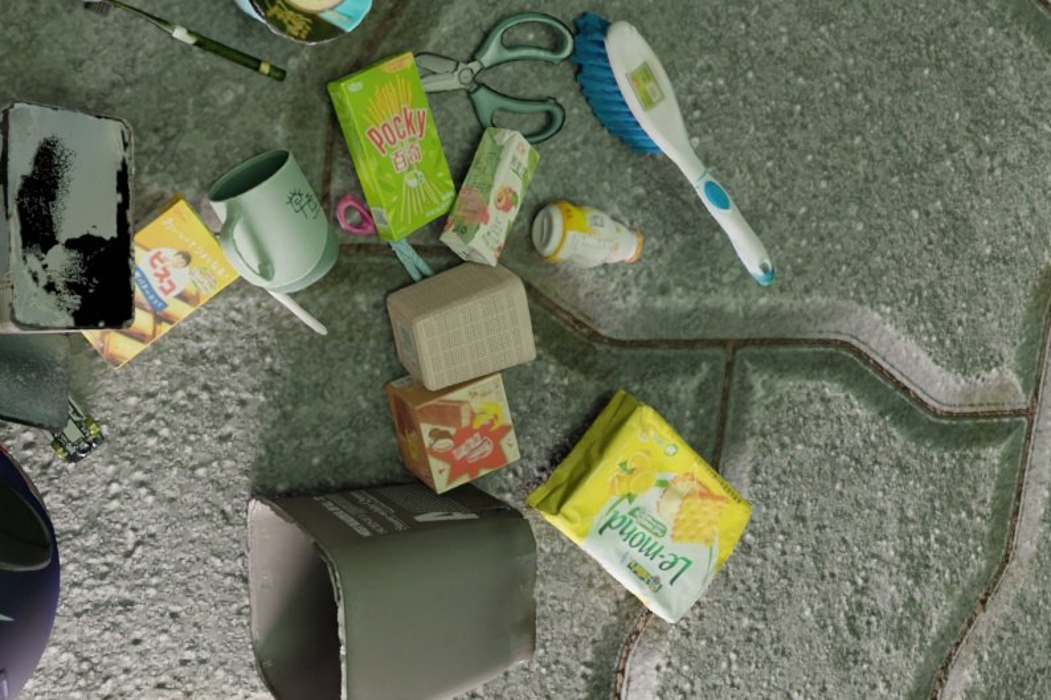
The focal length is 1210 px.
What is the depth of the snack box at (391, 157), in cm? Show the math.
Edges: (368, 66), (422, 226)
Physical size parallel to the image plane ≈ 15.6 cm
Size in pixels = sqrt((422 - 368)^2 + (226 - 66)^2) = 169 px
Depth = focal length * physical size / size in pixels = 1210 * 15.6 / 169 = 111.7 cm
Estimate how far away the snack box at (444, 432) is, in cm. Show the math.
Edges: (411, 376), (439, 493)
Physical size parallel to the image plane ≈ 11.6 cm
Size in pixels = sqrt((439 - 411)^2 + (493 - 376)^2) = 120 px
Depth = focal length * physical size / size in pixels = 1210 * 11.6 / 120 = 117.0 cm
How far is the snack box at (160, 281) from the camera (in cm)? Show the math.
Edges: (83, 338), (215, 237)
Physical size parallel to the image plane ≈ 14.4 cm
Size in pixels = sqrt((215 - 83)^2 + (338 - 237)^2) = 166 px
Depth = focal length * physical size / size in pixels = 1210 * 14.4 / 166 = 105.0 cm
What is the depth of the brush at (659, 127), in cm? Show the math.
Edges: (595, 15), (757, 282)
Physical size parallel to the image plane ≈ 31.0 cm
Size in pixels = sqrt((757 - 595)^2 + (282 - 15)^2) = 312 px
Depth = focal length * physical size / size in pixels = 1210 * 31.0 / 312 = 120.2 cm
